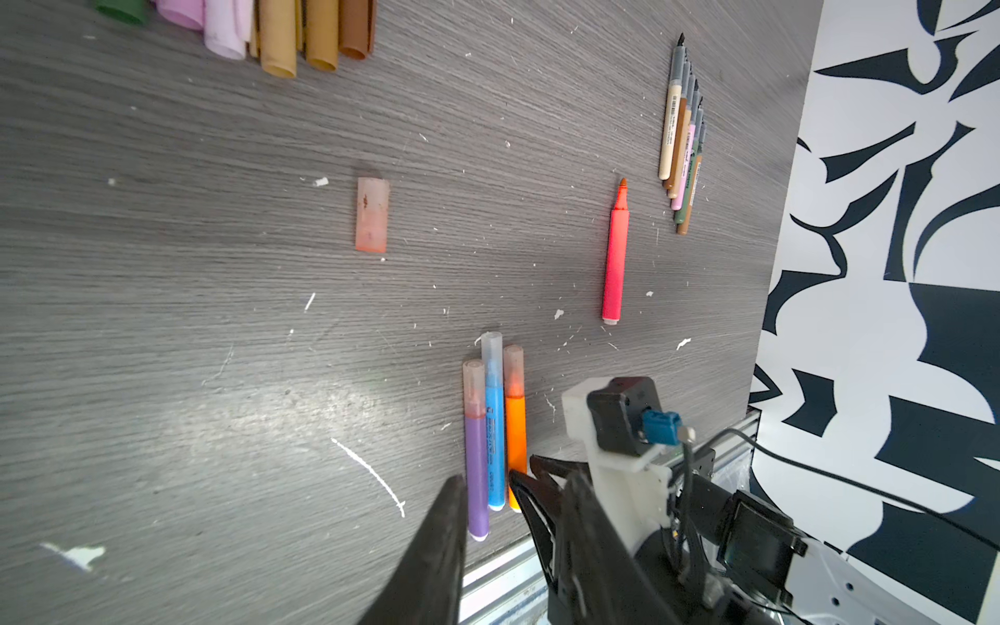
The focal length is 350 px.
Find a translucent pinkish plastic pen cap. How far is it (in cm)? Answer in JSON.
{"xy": [474, 372], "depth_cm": 23.7}
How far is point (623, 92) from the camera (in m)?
0.302
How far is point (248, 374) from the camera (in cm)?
16.9
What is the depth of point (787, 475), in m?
0.639
